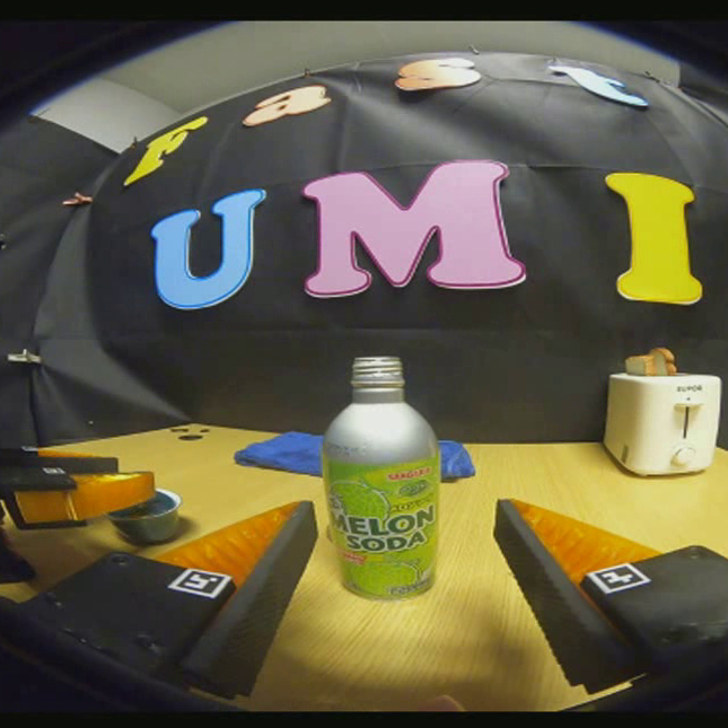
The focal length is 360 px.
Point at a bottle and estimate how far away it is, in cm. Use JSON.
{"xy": [382, 447], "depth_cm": 19.0}
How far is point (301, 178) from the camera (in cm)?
59.6
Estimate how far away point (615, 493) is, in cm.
35.1
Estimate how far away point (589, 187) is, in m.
0.521
